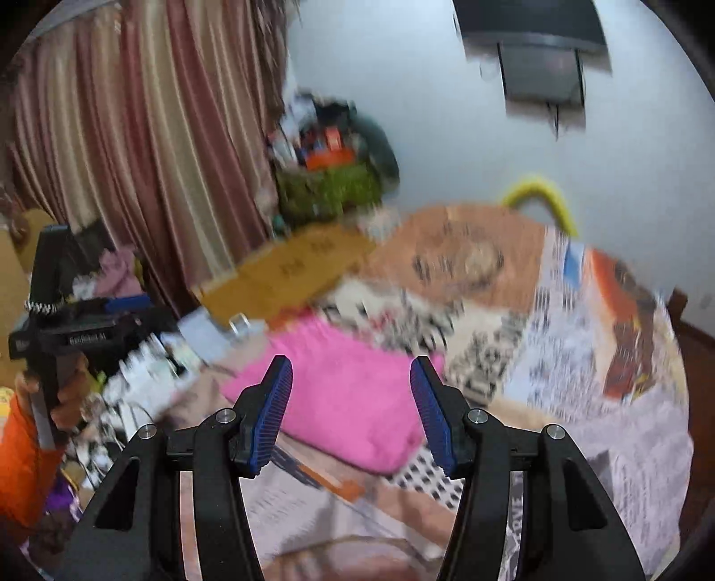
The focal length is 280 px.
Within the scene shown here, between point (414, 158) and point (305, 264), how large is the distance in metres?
1.11

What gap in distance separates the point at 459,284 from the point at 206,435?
1.969 ft

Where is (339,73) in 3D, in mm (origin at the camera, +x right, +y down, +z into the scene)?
(-60, -1489, 1385)

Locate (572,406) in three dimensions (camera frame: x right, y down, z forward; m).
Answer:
(0.262, 0.126, 0.227)

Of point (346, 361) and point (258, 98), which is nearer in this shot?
point (346, 361)

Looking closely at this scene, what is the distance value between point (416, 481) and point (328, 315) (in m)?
0.35

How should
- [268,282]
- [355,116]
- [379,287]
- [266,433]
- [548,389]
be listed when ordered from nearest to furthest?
[266,433], [548,389], [379,287], [268,282], [355,116]

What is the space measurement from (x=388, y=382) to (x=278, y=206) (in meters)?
1.75

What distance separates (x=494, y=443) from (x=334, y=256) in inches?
30.82

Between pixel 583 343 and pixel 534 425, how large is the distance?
0.18 m

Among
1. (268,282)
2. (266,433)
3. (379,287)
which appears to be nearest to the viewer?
(266,433)

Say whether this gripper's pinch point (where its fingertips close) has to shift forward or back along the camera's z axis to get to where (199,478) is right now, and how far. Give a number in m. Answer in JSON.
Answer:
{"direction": "back", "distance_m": 0.078}

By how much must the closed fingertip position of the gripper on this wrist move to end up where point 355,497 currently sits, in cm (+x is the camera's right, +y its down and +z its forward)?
(0.5, 14.4, 7.6)

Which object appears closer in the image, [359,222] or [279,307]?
[279,307]

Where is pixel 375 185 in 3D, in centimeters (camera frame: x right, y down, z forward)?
(17.1, -72.9, 167.2)

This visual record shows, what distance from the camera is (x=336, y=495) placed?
0.681 feet

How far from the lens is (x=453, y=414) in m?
0.08

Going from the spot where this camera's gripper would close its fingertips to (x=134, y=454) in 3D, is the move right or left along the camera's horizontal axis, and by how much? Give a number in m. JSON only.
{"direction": "left", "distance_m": 0.063}

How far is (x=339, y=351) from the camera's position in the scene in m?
0.37

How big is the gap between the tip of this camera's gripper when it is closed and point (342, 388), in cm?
19.7

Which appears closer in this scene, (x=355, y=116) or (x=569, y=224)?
(x=569, y=224)

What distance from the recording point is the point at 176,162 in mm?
1219

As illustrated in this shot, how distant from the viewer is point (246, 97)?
4.572 ft

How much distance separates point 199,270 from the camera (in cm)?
148.5

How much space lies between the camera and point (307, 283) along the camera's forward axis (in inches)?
28.88

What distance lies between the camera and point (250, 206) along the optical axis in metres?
1.62

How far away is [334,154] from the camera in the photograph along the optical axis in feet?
4.58
